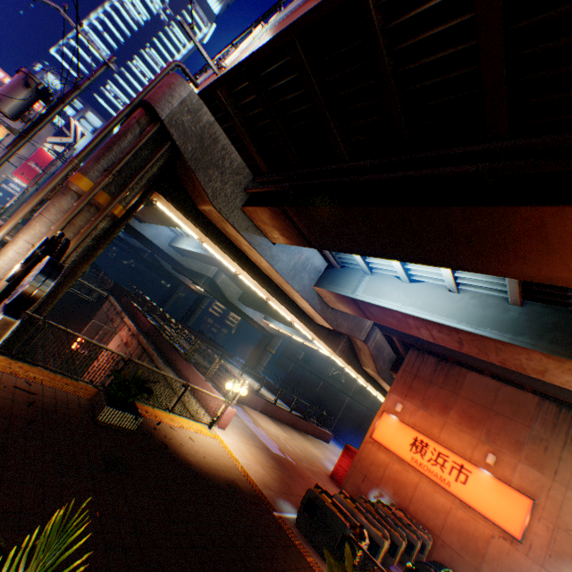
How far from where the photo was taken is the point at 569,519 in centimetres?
1062

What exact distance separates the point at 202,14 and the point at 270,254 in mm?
80620

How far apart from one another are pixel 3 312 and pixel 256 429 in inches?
607

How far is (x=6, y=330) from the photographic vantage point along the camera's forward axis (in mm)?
2553

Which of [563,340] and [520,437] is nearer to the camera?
[563,340]

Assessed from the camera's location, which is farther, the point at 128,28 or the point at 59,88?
the point at 128,28

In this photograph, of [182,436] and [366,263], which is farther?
[366,263]

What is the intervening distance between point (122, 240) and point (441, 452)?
5572 cm

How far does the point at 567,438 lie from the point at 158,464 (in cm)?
1562

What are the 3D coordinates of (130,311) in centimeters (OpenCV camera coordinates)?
(-1361, 223, 2509)

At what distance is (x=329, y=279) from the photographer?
13836 mm

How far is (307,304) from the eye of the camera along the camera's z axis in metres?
14.4

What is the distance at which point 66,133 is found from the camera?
110ft

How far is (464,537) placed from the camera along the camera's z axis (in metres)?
11.9

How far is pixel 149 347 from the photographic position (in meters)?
18.7

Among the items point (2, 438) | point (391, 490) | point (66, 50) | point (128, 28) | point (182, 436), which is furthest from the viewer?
point (128, 28)

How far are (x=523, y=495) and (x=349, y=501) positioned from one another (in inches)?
304

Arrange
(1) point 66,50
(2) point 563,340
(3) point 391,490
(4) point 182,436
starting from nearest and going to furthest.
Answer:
(2) point 563,340
(4) point 182,436
(3) point 391,490
(1) point 66,50

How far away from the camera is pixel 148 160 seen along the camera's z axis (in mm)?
8836

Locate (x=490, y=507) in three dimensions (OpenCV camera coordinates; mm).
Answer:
(8424, 9124, 11797)

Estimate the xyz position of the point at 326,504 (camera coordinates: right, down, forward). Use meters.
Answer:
(1.19, 6.39, 8.37)

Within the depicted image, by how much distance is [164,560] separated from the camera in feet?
15.2

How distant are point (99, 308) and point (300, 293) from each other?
2604 centimetres
